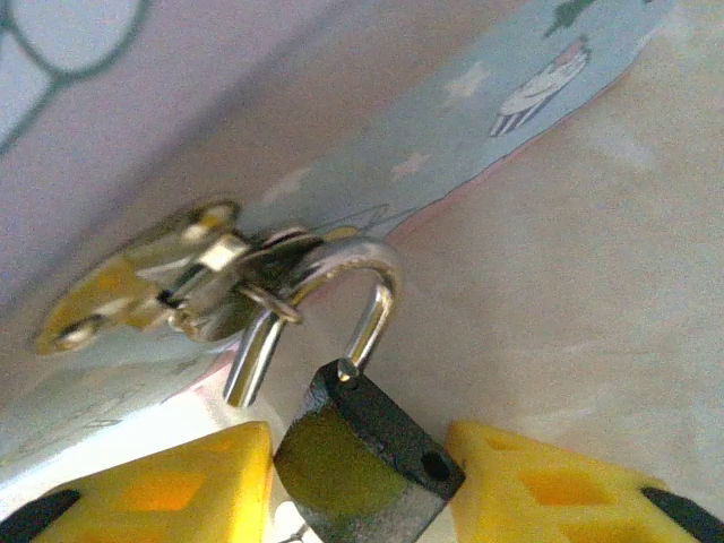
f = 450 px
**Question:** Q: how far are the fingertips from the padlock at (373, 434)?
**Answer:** roughly 21 millimeters

